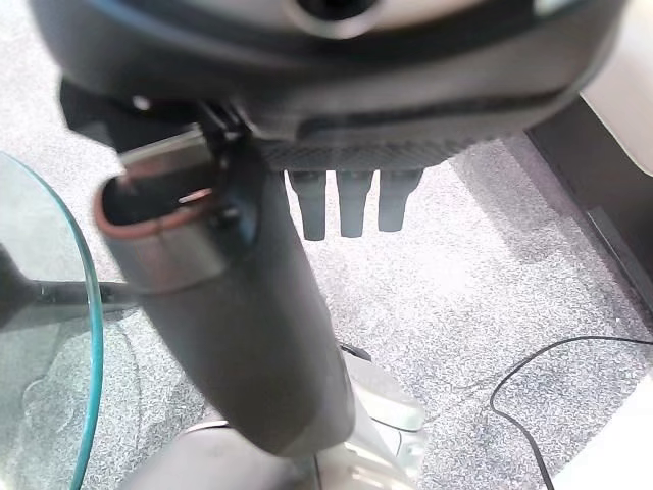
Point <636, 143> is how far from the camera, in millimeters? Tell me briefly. Point <636, 143> lies at roughly 377 mm from the camera.
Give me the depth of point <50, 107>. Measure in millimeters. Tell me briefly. Relative to the camera, point <50, 107> sits at a depth of 712 mm.
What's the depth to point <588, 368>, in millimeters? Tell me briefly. The camera sees point <588, 368> at a depth of 551 mm.
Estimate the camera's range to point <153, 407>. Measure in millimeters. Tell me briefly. The camera sees point <153, 407> at a depth of 540 mm.
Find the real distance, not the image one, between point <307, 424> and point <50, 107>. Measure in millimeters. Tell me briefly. Point <307, 424> and point <50, 107> sit about 976 mm from each other.
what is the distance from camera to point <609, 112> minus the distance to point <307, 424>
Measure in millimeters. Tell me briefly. The distance from the camera to point <609, 112> exceeds that to point <307, 424> by 309 mm.
